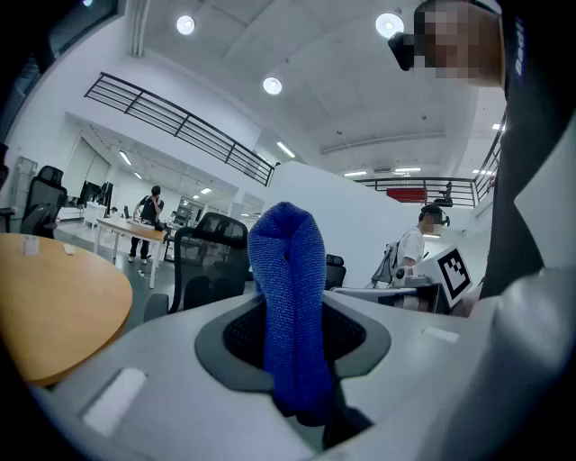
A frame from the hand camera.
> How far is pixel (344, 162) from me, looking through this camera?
Approx. 6121mm.
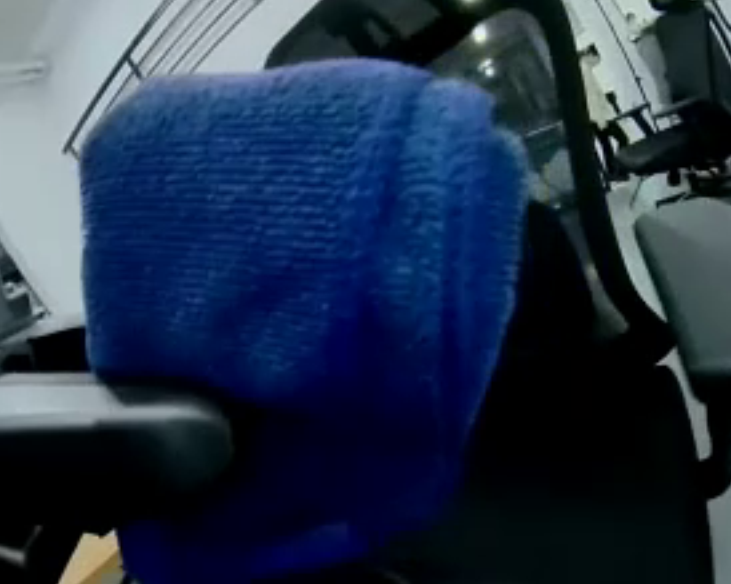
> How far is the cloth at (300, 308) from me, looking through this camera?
Approx. 88mm.
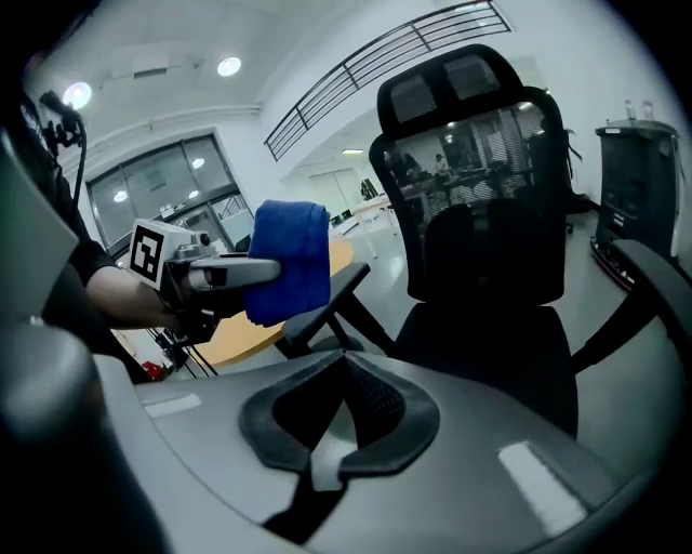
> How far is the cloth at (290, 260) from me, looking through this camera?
Approx. 175mm.
